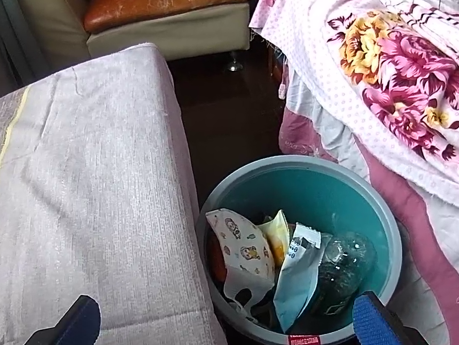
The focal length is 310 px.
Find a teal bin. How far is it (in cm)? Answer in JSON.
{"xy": [338, 188], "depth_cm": 39.2}
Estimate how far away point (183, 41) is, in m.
1.065
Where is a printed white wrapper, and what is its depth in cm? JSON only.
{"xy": [240, 246], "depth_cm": 33.8}
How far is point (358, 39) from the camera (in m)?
0.380
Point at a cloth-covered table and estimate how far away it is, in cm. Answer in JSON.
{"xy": [91, 188], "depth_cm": 32.0}
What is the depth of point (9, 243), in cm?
28.5
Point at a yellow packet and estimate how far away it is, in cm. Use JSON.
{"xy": [277, 233], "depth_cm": 38.0}
